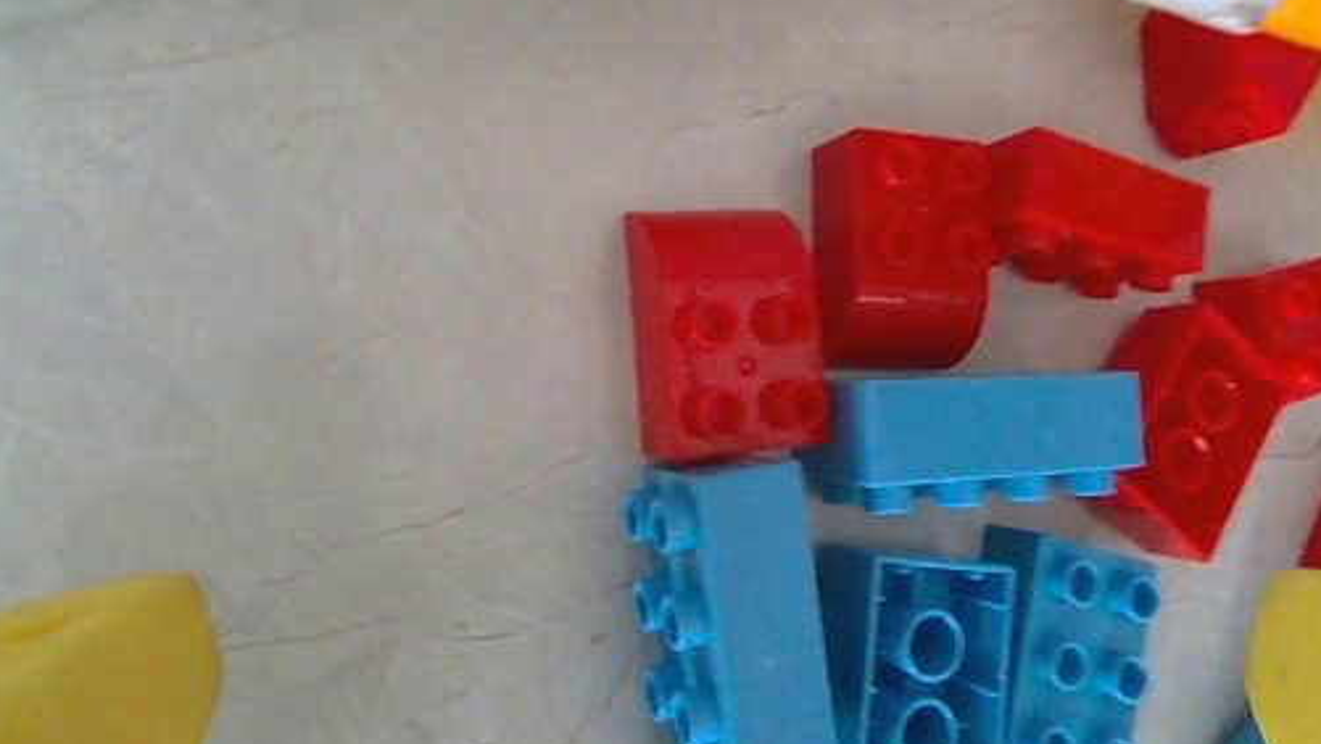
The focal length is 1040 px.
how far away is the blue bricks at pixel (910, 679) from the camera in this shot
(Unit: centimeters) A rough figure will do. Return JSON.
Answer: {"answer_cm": 20}
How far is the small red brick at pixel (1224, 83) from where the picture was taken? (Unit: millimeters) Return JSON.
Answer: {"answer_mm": 240}
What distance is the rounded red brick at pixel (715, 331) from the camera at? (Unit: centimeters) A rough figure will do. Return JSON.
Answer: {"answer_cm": 19}
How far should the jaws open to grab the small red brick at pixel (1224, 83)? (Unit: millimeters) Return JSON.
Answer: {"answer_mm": 37}
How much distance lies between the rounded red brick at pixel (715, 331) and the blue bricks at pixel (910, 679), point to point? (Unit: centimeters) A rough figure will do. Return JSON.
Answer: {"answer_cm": 8}
